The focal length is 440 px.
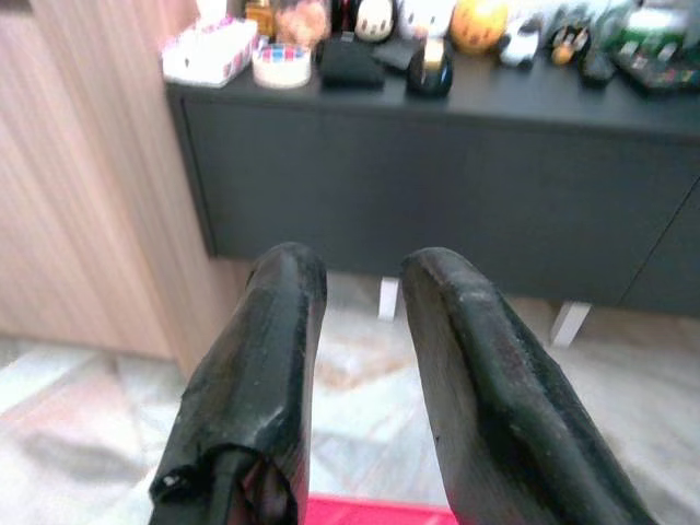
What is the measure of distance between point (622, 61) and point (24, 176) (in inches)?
39.46

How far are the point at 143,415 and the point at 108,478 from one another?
0.125 metres

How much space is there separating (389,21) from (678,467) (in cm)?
101.8

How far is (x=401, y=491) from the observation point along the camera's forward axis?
2.569ft

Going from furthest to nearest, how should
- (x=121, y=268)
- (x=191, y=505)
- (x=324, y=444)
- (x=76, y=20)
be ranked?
1. (x=324, y=444)
2. (x=121, y=268)
3. (x=76, y=20)
4. (x=191, y=505)

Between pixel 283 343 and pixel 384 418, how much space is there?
0.891 metres

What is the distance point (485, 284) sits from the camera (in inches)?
2.90

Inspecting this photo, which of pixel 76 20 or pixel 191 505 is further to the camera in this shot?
pixel 76 20

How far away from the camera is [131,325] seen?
825mm

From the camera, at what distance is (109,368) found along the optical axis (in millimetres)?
971

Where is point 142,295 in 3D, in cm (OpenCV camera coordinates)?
(-34.1, 6.5, 75.8)

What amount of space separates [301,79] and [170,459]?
2.309 ft

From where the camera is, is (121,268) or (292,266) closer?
(292,266)

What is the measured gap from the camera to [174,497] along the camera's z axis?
0.205 ft

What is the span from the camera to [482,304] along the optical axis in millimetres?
68

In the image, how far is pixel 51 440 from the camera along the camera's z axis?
0.849 m

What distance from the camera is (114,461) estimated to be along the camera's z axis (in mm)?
820

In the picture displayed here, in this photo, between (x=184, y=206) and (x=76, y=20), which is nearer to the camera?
(x=76, y=20)

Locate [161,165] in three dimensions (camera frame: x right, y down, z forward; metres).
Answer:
(-0.291, -0.149, 0.711)

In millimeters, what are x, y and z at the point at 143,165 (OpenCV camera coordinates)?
(-299, -140, 667)

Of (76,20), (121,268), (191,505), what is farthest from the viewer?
(121,268)

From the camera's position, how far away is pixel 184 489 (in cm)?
6.2

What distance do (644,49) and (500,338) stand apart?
1.059 m
